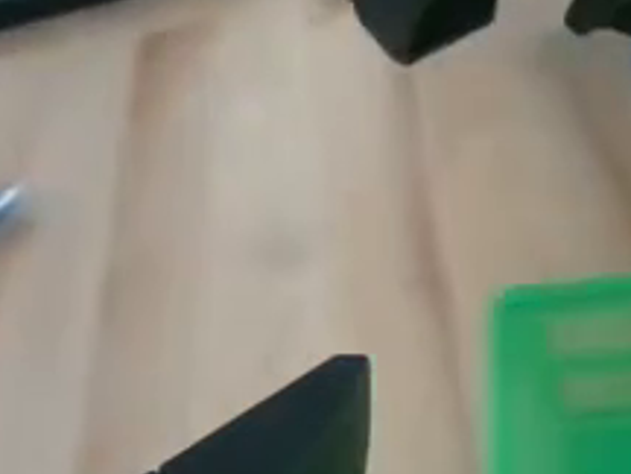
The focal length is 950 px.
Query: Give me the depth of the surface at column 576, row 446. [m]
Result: Approximately 0.284 m
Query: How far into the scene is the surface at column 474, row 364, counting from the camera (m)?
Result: Approximately 0.321 m
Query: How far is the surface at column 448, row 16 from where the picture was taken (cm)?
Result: Approximately 18.8 cm
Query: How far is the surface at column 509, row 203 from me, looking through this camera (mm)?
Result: Approximately 363 mm
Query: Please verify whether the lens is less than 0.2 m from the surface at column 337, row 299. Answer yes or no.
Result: No
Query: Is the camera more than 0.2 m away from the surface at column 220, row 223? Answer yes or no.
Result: Yes
